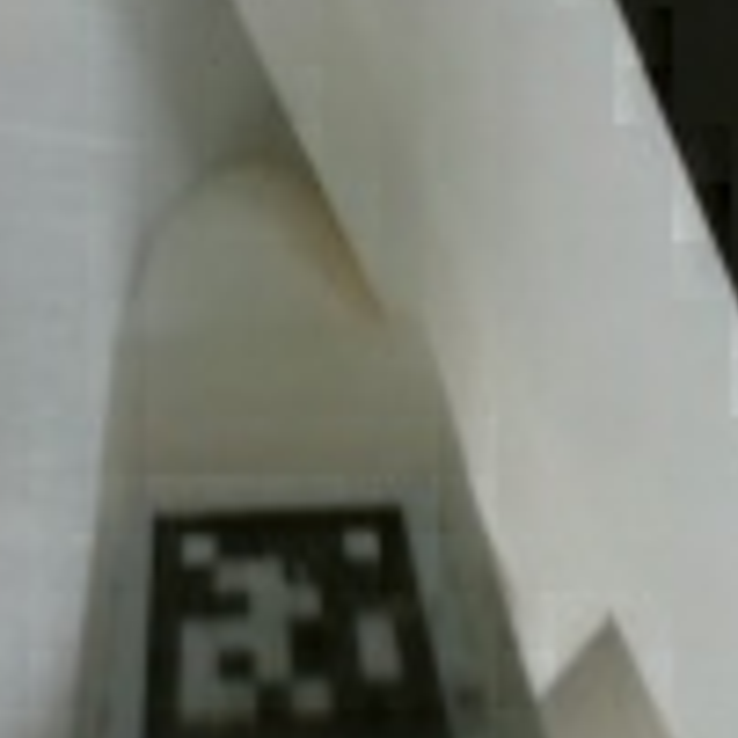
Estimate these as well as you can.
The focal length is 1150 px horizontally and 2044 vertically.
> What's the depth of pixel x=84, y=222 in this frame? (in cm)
Around 13.5 centimetres.
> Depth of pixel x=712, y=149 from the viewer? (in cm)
Around 14.5 centimetres.
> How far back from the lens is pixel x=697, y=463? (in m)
Around 0.122 metres.
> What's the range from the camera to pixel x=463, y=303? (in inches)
Around 4.5 inches.
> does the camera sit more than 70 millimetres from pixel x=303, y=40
Yes.
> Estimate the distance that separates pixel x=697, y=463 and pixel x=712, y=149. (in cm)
Around 3.2 centimetres.
